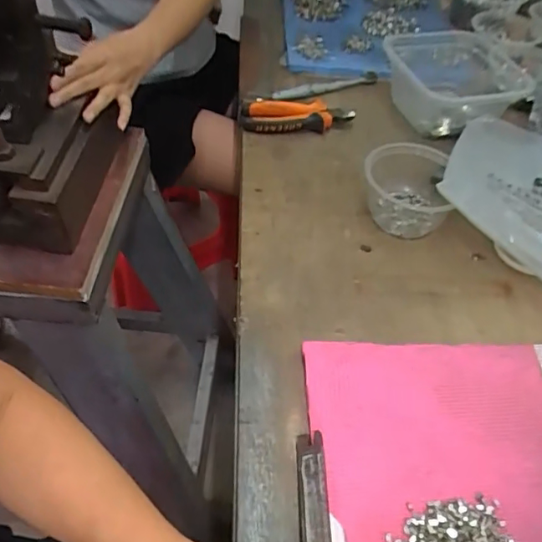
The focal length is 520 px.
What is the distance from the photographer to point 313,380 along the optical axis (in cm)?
44.7

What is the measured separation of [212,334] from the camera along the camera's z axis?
1104 mm

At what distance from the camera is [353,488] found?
1.280ft

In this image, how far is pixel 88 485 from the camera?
14.23 inches

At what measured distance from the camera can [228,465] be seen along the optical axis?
1.036m

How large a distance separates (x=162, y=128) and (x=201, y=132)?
0.142 meters

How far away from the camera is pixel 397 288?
53.5 centimetres

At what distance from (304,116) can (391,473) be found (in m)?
0.470

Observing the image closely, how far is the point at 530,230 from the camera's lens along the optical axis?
21.30 inches

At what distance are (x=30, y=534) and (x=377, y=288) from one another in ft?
1.423

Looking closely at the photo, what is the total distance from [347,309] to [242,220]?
16.1 cm

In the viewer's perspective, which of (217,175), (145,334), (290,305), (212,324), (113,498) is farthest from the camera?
(145,334)

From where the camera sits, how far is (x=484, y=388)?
449 millimetres

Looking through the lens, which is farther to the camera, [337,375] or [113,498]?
[337,375]

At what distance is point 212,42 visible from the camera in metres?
1.042

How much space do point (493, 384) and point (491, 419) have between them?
3.4 cm

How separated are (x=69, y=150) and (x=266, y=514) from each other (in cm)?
42.7

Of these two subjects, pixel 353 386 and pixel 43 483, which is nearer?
pixel 43 483

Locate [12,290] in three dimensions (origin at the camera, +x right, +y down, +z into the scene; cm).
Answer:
(-27.4, 2.1, 56.0)

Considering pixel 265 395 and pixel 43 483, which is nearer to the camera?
pixel 43 483

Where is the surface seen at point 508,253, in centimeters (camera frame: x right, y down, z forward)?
(24.8, -1.8, 53.5)

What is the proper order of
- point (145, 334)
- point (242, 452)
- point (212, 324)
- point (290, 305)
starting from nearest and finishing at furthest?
1. point (242, 452)
2. point (290, 305)
3. point (212, 324)
4. point (145, 334)

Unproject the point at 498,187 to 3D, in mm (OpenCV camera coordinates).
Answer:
(256, -93, 577)
